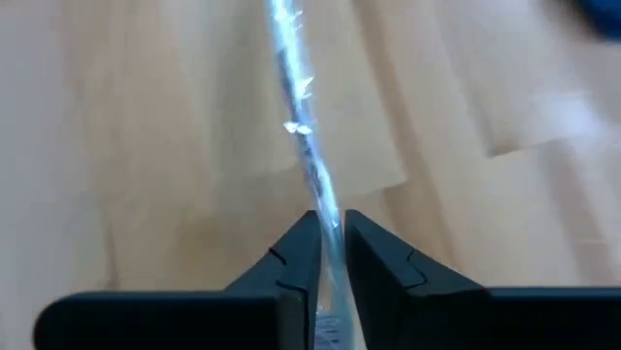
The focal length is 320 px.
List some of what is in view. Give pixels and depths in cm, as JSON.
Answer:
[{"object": "wrapped toothbrush", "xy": [330, 226], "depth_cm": 12.1}]

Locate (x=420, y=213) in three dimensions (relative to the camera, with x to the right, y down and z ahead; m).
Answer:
(0.050, 0.018, 0.142)

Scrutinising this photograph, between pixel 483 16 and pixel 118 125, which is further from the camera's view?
pixel 483 16

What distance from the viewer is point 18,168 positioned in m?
0.128

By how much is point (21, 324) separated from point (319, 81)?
155 millimetres

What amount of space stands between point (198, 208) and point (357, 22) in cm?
11.3

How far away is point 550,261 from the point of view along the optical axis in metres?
0.145

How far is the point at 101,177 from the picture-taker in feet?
0.428

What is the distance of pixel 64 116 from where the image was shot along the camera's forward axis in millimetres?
132

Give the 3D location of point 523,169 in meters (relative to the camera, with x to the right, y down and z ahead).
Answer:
(0.102, -0.001, 0.149)

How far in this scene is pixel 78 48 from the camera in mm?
136

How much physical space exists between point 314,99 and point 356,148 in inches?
1.15

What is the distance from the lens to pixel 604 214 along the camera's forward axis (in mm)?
150

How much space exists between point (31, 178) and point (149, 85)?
0.061 metres

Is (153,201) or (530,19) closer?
(153,201)

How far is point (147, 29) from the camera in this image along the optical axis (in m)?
0.141

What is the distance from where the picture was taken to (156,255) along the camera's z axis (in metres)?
0.129
